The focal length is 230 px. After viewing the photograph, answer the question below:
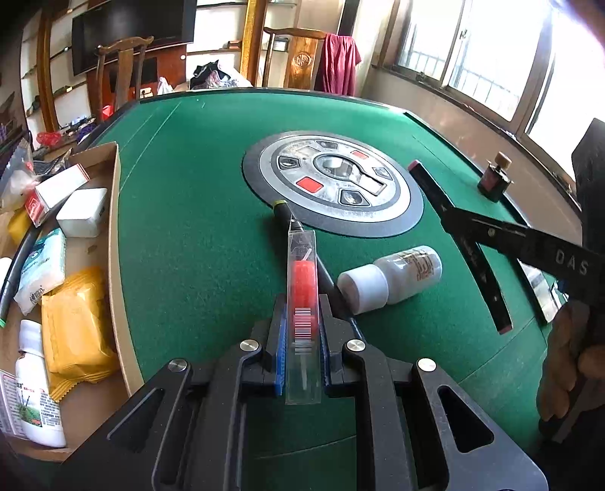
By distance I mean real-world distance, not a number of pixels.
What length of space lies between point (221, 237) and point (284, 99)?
446 mm

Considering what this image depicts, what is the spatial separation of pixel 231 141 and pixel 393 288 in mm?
276

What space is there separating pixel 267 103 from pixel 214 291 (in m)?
0.440

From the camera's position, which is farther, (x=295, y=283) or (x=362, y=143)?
(x=362, y=143)

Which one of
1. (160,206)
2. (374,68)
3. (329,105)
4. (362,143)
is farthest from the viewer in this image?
(374,68)

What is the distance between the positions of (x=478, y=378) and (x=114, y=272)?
11.04 inches

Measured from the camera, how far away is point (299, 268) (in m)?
0.120

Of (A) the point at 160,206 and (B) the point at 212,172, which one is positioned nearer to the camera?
(A) the point at 160,206

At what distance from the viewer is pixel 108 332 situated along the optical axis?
0.309ft

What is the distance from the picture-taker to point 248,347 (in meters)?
0.080

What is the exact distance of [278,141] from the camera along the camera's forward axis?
0.303m

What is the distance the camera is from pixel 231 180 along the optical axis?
9.02 inches

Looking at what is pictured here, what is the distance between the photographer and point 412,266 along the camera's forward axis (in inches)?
5.77

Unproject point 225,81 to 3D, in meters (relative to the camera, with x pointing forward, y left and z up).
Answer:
(1.341, 0.547, 1.223)

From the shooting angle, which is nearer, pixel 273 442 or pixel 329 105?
pixel 273 442

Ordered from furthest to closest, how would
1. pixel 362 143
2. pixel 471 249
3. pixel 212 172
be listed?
pixel 362 143, pixel 212 172, pixel 471 249

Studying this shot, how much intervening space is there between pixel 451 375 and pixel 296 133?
14.22 inches

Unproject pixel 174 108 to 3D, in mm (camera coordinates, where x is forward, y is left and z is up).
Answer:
(381, 268, 297)

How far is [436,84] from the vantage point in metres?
1.098

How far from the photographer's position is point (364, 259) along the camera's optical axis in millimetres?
186

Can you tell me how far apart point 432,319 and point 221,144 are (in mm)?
315

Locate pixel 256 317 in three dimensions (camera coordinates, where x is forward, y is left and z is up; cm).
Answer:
(14.2, 2.7, -4.5)

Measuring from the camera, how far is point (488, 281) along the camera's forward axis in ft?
0.394
